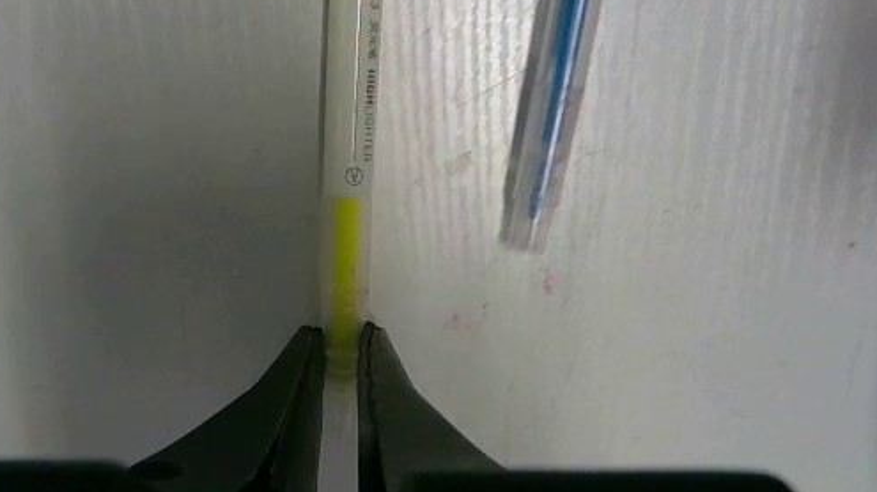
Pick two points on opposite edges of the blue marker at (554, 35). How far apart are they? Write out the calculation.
Actual size: about 1.1 cm
Edges: (533, 31), (592, 43)
Size in the image = sqrt((592 - 533)^2 + (43 - 31)^2) = 60 px
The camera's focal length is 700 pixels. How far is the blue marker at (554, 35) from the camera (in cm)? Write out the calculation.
Depth = focal length * actual size / size in the image = 700 * 1.1 / 60 = 12.8 cm
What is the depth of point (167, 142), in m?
0.14
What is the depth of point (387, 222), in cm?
14.5
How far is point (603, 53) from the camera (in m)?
0.14
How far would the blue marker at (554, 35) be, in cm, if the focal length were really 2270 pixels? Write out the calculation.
Depth = focal length * actual size / size in the image = 2270 * 1.1 / 60 = 41.6 cm
